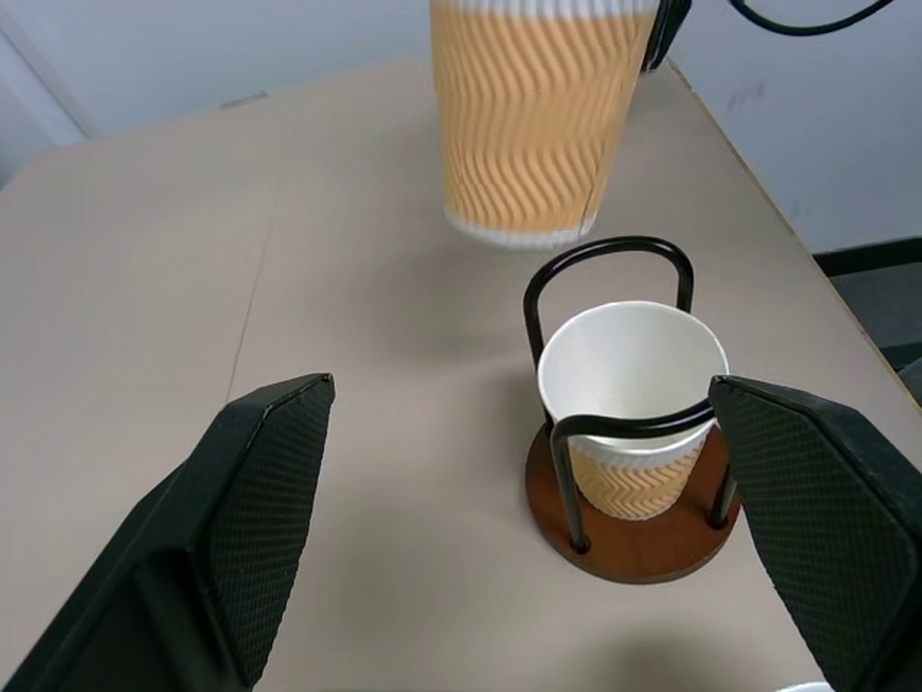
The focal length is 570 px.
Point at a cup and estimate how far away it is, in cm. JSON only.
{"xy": [536, 75], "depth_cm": 16.0}
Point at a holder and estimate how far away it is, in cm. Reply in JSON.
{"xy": [660, 548], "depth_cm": 25.5}
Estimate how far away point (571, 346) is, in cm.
23.8
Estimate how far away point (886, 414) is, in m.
0.285
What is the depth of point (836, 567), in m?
0.069
